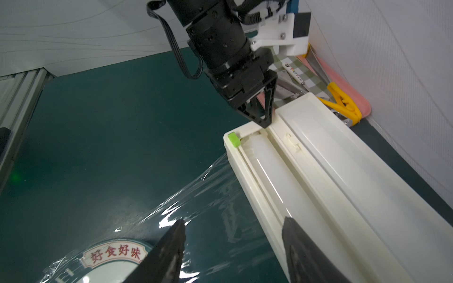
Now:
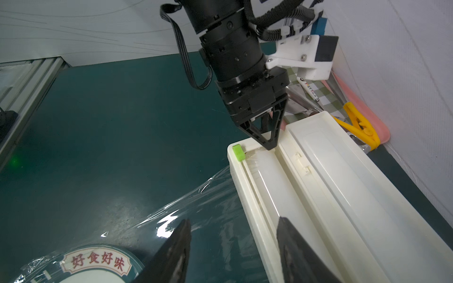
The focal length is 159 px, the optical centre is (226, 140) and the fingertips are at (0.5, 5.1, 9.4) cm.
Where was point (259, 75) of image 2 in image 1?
[246, 57]
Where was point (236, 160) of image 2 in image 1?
[232, 147]
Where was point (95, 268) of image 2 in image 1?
[114, 260]
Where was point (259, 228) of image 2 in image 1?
[259, 202]
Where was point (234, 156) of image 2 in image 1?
[230, 143]
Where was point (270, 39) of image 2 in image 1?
[251, 22]
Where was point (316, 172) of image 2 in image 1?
[306, 149]
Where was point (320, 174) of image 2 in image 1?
[308, 149]
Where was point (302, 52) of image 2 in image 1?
[280, 31]
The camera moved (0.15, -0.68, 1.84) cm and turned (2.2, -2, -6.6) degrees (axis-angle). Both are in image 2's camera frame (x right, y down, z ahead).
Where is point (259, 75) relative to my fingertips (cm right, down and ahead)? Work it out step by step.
In image 1: (246, 57)
Lens distortion: small
Corrected for the turn = (246, 57) rotated by (-2.2, 2, 6.6) degrees = (260, 67)
Parallax in y = 67 - 75 = -8 px, too small to triangulate
Estimated depth: about 16.1 cm
Right of the camera: about 3.3 cm
Down from the camera: about -6.1 cm
From the fingertips = (right, down, depth) - fingertips = (3.3, -6.1, 16.1) - (0.5, 5.1, 9.4) = (2.8, -11.2, 6.7) cm
Between the fingers? no
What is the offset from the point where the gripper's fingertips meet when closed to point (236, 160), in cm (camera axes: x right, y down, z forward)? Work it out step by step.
In image 1: (232, 147)
Lens distortion: small
Corrected for the turn = (232, 147) rotated by (-2.2, 2, 6.6) degrees = (236, 154)
Parallax in y = 154 - 160 = -6 px, too small to triangulate
Estimated depth: about 23.0 cm
Right of the camera: about 1.4 cm
Down from the camera: about 2.7 cm
From the fingertips = (right, down, depth) - fingertips = (1.4, 2.7, 23.0) - (0.5, 5.1, 9.4) = (0.9, -2.4, 13.6) cm
Between the fingers? no
